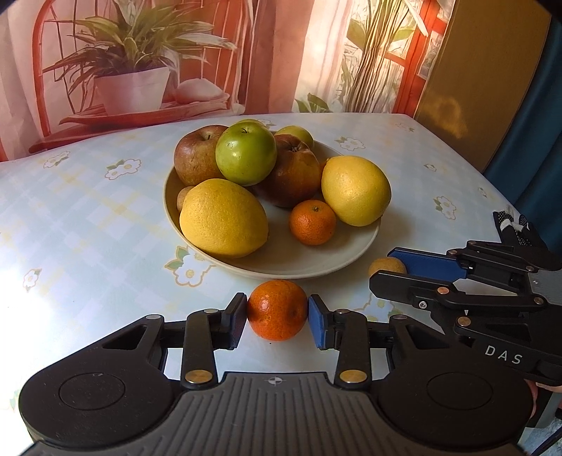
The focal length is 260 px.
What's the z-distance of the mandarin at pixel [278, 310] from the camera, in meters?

approximately 0.138 m

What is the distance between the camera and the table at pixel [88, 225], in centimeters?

approximately 20.3 cm

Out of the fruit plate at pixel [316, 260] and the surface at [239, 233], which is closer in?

the surface at [239, 233]

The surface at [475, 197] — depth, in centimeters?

approximately 32.4 cm

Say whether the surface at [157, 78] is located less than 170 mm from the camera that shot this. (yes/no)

no

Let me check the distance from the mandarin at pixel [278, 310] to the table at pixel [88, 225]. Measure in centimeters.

approximately 19.7 cm

